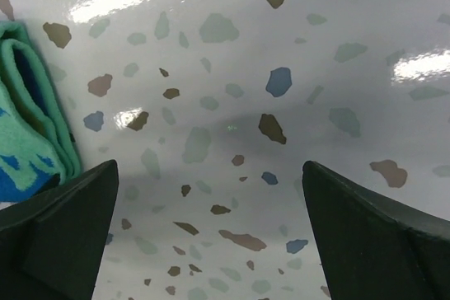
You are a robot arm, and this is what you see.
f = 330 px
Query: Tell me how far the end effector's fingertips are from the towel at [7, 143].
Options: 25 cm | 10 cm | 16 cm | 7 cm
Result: 16 cm
